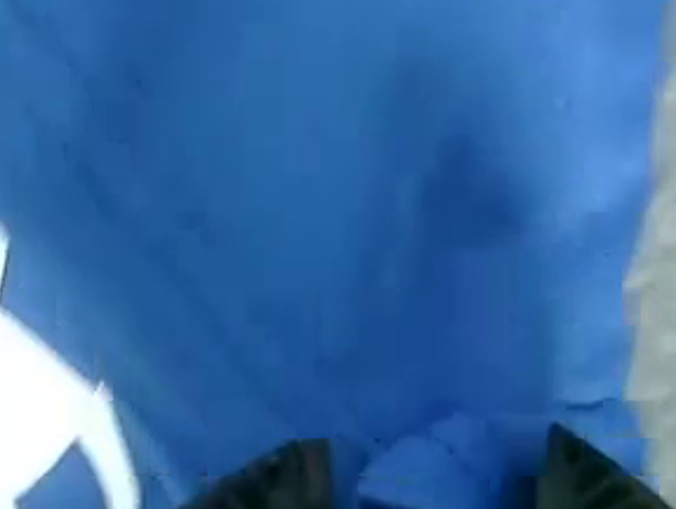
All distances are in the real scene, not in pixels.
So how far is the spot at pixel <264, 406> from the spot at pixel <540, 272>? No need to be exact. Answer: 4 cm
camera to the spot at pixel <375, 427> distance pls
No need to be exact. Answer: 14 cm
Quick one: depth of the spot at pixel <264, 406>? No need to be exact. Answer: 14 cm
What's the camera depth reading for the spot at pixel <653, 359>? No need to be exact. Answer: 15 cm
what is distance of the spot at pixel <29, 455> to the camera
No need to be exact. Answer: 16 cm
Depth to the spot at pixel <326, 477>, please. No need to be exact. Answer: 12 cm
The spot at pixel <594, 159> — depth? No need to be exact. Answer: 13 cm
